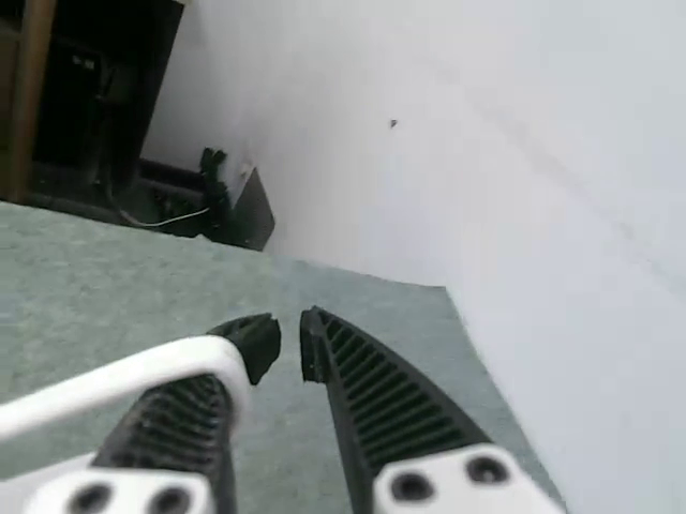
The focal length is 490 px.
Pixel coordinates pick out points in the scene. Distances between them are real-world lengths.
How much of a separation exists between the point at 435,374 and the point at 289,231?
0.521 meters

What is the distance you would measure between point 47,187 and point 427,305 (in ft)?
4.056

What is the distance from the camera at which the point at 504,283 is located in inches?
20.44

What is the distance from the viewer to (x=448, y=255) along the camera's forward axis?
0.589 m

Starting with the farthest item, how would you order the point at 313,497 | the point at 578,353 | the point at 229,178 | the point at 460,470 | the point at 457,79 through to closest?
the point at 229,178 > the point at 457,79 > the point at 578,353 > the point at 313,497 > the point at 460,470

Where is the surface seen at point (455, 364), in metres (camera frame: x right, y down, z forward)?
(0.127, 0.121, 0.519)

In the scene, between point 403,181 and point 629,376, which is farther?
point 403,181

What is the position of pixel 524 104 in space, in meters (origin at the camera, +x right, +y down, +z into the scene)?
(0.199, -0.155, 0.514)

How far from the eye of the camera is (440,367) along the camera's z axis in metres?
0.503

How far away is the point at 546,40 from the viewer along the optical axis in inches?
19.63

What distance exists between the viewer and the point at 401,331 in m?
0.519

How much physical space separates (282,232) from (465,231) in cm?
48.3

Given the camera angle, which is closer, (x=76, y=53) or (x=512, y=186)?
(x=512, y=186)

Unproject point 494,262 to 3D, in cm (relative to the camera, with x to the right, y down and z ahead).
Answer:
(17.4, 1.3, 53.2)

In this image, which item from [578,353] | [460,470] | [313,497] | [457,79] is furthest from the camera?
[457,79]

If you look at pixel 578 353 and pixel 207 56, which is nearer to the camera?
pixel 578 353

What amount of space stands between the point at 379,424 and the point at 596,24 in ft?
1.626

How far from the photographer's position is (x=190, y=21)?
1342mm

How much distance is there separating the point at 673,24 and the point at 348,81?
49.3 cm

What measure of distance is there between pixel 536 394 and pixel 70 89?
1373 millimetres

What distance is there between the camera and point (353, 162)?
2.564 ft

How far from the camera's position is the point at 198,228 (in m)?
1.325

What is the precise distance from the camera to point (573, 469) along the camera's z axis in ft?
1.459
